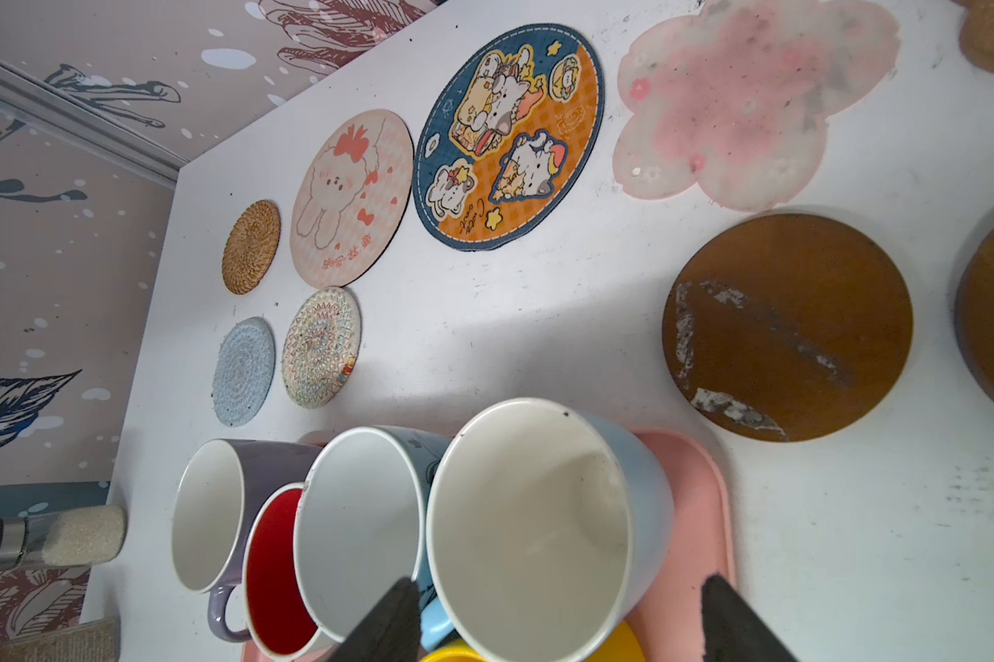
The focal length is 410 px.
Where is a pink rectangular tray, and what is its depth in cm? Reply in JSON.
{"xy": [666, 615], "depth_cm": 21.0}
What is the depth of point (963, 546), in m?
0.168
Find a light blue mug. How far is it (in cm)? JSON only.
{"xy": [360, 544], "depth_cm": 20.8}
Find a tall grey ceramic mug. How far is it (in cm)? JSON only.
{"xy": [209, 572], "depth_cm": 26.5}
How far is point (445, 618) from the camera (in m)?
0.155
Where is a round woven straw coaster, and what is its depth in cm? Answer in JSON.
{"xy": [254, 238], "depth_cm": 47.8}
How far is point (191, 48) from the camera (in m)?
0.497
